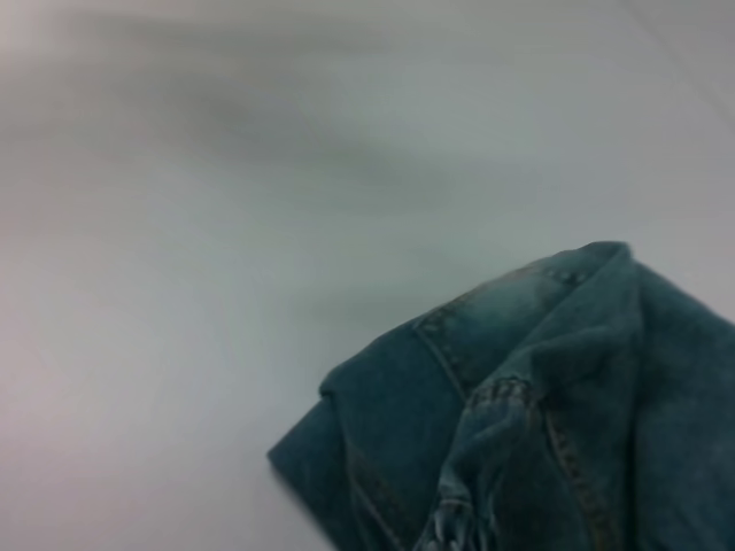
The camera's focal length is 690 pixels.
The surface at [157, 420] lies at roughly 30.7 centimeters from the camera.
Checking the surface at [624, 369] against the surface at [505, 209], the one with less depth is the surface at [624, 369].
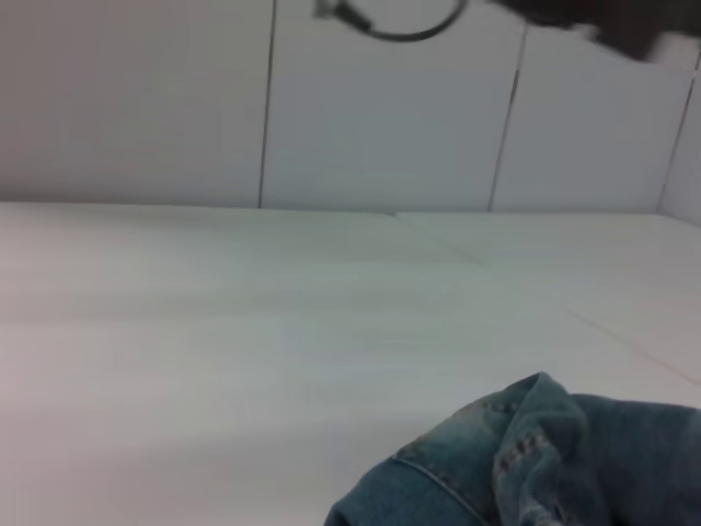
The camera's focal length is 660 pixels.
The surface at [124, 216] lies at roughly 80.1 centimeters from the camera.
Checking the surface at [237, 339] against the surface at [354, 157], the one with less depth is the surface at [237, 339].
